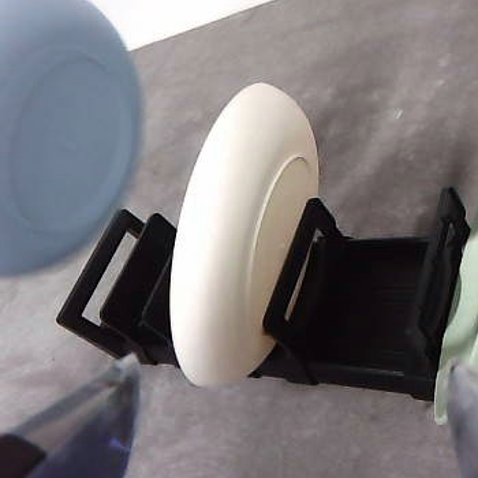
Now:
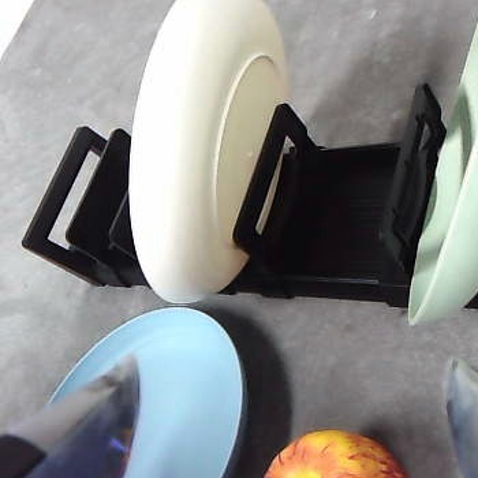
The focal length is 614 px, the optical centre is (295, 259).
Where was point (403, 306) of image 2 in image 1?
[428, 400]
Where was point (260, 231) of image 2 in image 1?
[288, 318]
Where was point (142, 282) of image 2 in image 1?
[170, 361]
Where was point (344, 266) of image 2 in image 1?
[369, 356]
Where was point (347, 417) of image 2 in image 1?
out of view
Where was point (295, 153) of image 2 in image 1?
[323, 243]
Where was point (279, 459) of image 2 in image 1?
out of view
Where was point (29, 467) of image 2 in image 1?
on the gripper
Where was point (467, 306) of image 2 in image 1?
out of view
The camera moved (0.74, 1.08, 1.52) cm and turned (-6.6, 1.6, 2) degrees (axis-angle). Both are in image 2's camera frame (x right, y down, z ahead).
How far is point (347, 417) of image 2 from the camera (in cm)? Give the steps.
In image 1: out of view, so can't triangulate
Depth ≈ 36.7 cm
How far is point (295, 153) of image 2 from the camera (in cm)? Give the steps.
In image 1: (323, 243)
Lens distortion: small
Without the rotation = (323, 243) rotated by (6.6, -1.6, -2) degrees = (304, 171)
Shift in y = 171 - 153 = 18 px
Pixels from centre = 171 - 259 = -88 px
Depth = (focal length · move down - pixels from centre · move ahead) / shift = (614 · 1.08 - (-88) · 1.52) / 18 = (663.12 - (-133.76)) / 18 = 796.88 / 18 = 44.3 cm
